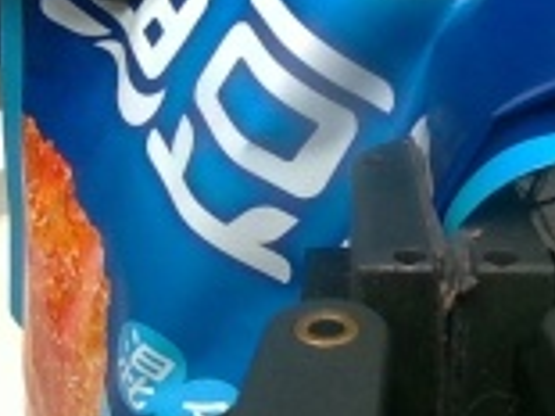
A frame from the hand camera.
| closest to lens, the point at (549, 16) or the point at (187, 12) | the point at (549, 16) |
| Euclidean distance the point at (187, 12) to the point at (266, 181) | 3.1 cm |
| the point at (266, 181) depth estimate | 12.1 cm |
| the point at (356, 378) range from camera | 6.6 cm |
